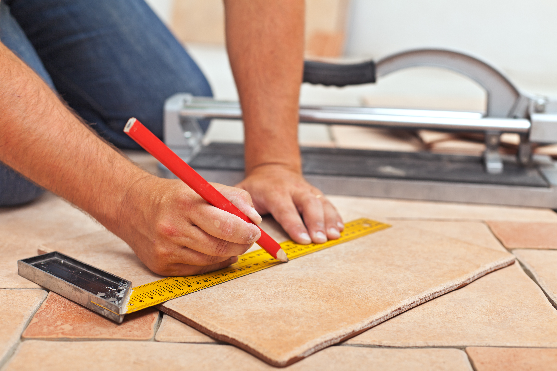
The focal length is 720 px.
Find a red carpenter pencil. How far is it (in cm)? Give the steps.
Pixel: (195, 181)
Edges: (127, 123), (287, 260)
Size in pixels = sqrt((287 - 127)^2 + (260 - 123)^2) = 211 px
Physical size ≈ 17.6 cm
Depth = focal length * physical size / size in pixels = 720 * 17.6 / 211 = 60.1 cm
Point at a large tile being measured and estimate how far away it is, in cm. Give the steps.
Pixel: (332, 292)
Edges: (165, 311), (511, 256)
Size in pixels = sqrt((511 - 165)^2 + (311 - 256)^2) = 350 px
Physical size ≈ 32.0 cm
Depth = focal length * physical size / size in pixels = 720 * 32.0 / 350 = 65.8 cm
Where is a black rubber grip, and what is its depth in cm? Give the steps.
Pixel: (338, 73)
Edges: (303, 73), (375, 74)
Size in pixels = sqrt((375 - 303)^2 + (74 - 73)^2) = 72 px
Physical size ≈ 10.3 cm
Depth = focal length * physical size / size in pixels = 720 * 10.3 / 72 = 103.0 cm
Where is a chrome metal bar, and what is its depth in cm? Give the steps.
Pixel: (374, 116)
Edges: (182, 108), (527, 124)
Size in pixels = sqrt((527 - 182)^2 + (124 - 108)^2) = 345 px
Physical size ≈ 49.6 cm
Depth = focal length * physical size / size in pixels = 720 * 49.6 / 345 = 103.5 cm
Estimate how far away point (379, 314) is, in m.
0.622
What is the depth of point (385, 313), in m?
0.625
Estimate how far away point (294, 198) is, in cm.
80.9
